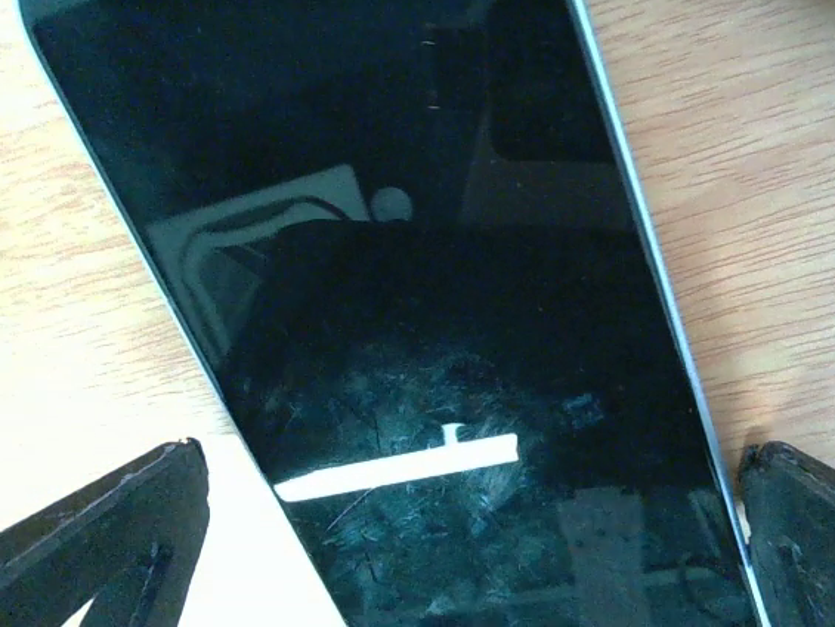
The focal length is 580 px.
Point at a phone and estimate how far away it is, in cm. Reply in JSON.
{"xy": [346, 123], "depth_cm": 8.0}
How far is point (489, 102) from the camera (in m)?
0.078
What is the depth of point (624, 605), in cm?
10.3
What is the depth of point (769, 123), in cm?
8.1
